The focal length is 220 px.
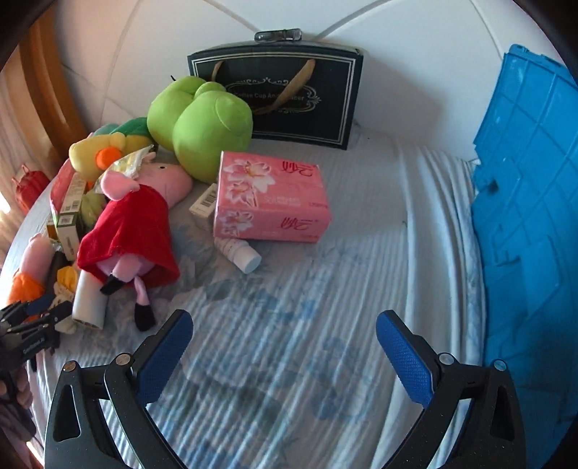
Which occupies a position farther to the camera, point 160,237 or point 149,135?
point 149,135

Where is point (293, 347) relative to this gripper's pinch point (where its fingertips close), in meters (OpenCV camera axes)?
(0.007, 0.058, 0.066)

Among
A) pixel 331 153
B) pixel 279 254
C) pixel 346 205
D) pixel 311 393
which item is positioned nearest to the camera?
pixel 311 393

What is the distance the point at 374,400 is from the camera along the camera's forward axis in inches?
6.35

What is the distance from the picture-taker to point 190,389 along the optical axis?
0.169 meters

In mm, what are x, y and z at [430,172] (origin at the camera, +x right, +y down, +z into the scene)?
(264, -134, 324)

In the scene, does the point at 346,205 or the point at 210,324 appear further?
the point at 346,205

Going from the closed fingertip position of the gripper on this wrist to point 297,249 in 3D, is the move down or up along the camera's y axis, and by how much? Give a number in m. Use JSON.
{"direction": "up", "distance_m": 0.033}

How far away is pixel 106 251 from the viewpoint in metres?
0.160

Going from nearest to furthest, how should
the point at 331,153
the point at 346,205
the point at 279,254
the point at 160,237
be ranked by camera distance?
the point at 160,237 < the point at 279,254 < the point at 346,205 < the point at 331,153

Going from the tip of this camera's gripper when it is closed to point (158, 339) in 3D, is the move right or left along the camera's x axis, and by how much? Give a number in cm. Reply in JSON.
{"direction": "left", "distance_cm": 5.4}

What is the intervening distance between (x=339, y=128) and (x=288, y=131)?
0.088 meters

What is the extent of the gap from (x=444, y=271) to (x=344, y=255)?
13.1 centimetres

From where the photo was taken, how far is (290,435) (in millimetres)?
147

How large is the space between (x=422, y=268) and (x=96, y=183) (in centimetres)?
42.0

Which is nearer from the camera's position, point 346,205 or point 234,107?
point 234,107

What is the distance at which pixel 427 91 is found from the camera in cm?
29.4

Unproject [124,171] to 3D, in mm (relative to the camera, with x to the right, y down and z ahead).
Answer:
(-189, -89, 204)

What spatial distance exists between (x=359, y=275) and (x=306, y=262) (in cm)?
6.1

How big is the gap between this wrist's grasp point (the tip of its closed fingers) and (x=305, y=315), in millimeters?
91

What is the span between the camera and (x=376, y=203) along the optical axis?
29.0 cm

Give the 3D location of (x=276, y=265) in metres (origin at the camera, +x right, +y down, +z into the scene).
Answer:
(-0.009, 0.020, 0.242)

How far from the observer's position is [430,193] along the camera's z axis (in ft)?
0.961

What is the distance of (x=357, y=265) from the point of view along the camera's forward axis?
0.786ft

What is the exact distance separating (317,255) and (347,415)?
0.174 m

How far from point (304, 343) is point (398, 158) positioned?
1.145 ft

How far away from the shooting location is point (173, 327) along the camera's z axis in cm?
8.8
